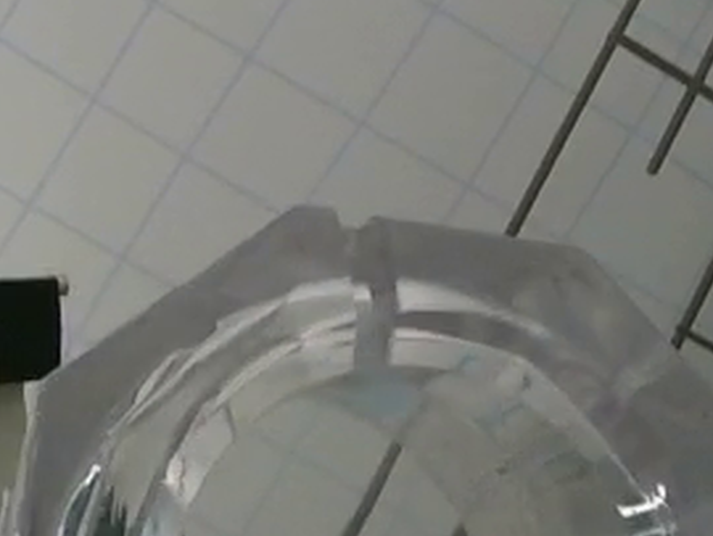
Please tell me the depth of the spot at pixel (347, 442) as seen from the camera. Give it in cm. around 10.5 centimeters
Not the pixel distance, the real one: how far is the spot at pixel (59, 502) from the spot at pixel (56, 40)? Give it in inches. around 24.6 inches
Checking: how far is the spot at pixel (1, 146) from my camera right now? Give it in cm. around 67.3 centimeters
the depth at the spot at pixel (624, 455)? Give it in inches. around 3.9 inches
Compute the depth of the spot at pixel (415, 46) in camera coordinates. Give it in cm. around 69.8 centimeters
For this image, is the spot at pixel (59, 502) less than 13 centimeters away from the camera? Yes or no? yes
